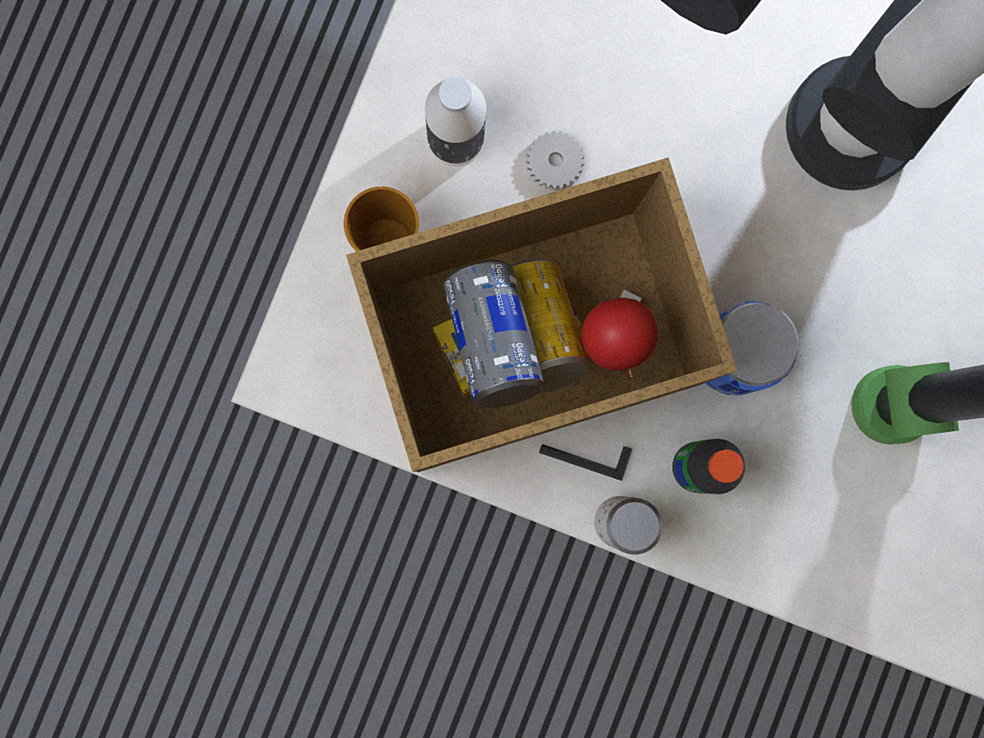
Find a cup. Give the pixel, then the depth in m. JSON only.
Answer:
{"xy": [379, 217], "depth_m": 1.526}

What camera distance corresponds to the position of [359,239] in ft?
4.919

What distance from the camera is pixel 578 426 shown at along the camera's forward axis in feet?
5.014

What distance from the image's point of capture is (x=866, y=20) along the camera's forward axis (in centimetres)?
156.6

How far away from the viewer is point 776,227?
5.078 ft

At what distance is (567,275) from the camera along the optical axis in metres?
1.536

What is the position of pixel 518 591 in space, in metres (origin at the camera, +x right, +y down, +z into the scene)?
(0.039, 0.327, 2.189)

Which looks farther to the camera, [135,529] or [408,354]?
[135,529]

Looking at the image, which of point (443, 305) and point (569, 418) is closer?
point (569, 418)

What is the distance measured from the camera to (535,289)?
54.57 inches

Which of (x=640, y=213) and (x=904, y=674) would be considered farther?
(x=904, y=674)

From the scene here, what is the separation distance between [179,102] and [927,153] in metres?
1.155

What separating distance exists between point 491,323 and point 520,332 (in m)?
0.027

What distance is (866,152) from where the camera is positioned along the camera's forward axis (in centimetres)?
149.3

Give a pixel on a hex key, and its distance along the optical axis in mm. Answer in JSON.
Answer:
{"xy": [589, 463], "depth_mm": 1517}

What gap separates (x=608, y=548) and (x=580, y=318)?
238 millimetres

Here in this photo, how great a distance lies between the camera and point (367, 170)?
5.061 feet

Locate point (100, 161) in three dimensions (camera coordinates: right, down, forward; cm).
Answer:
(-58.4, -31.0, 222.1)

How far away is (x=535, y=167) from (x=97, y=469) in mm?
971
